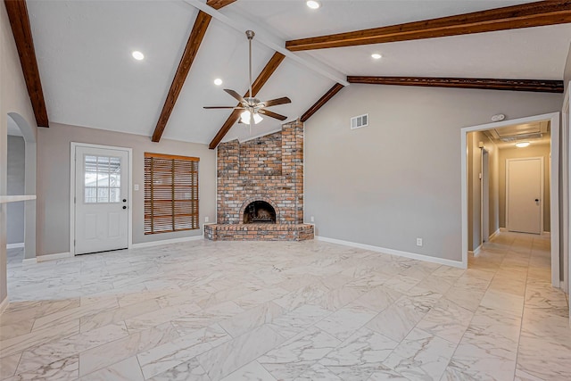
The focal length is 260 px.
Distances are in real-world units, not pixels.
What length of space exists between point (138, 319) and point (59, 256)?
10.9 ft

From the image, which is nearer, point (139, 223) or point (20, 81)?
point (20, 81)

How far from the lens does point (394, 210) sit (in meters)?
4.67

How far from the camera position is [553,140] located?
316cm

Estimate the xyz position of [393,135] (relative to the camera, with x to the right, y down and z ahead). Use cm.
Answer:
(191, -98, 464)

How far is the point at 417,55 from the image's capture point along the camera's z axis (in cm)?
343

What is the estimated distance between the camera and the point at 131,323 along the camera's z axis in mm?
2330

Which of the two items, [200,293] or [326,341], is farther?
[200,293]

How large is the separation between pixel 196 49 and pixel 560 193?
4.99m

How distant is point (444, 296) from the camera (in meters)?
2.89

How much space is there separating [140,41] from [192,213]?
3.70 metres

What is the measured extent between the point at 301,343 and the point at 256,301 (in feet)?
2.81

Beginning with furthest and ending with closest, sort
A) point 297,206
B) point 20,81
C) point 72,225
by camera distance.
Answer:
point 297,206, point 72,225, point 20,81

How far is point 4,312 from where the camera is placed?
2555 millimetres

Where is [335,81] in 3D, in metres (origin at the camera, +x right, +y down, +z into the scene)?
(1.01, -2.22, 5.36)

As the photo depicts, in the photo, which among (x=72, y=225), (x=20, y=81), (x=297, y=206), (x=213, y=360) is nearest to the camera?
(x=213, y=360)

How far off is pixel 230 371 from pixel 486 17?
3527 mm

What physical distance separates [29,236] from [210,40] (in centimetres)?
420

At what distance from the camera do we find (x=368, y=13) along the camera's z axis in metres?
2.80

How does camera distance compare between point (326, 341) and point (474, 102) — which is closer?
point (326, 341)

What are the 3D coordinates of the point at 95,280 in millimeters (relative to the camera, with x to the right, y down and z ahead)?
(-2495, 1180, 3447)

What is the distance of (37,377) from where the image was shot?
1.67 m

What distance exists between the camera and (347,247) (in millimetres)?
5238
